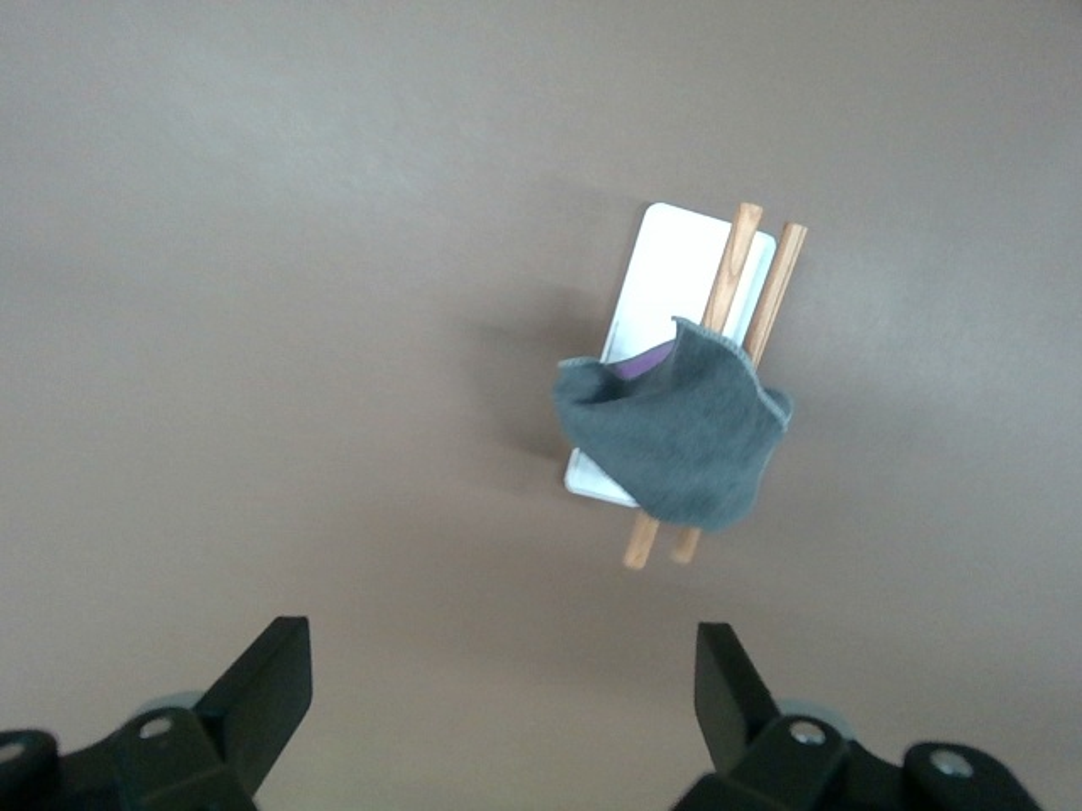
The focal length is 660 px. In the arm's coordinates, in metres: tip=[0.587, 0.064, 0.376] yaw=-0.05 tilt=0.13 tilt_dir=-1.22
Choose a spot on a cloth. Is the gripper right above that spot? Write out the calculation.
Cloth: at (678, 421)
Going straight down, the gripper lands at: (509, 392)
Gap right in the picture ~ 0.104 m
Gap up in the picture ~ 0.005 m, ignoring height (the point only appears below the landing spot because of the viewpoint)
Picture right, in the arm's axes = (cos(yaw), sin(yaw)) = (cos(-0.05), sin(-0.05)) = (0.999, -0.050)
Picture up, in the arm's axes = (-sin(yaw), cos(yaw)) = (0.050, 0.999)
Move = gap right * picture right + gap up * picture up = 0.104 * (0.999, -0.050) + 0.005 * (0.050, 0.999) = (0.104, 0.000) m
Target = tip + move = (0.587, 0.064) + (0.104, 0.000) = (0.691, 0.064) m
Length of the move = sqrt(0.104**2 + 0.000**2) = 0.104 m
Lined up (within 0.02 m)? 0.104 >= 0.02, so no
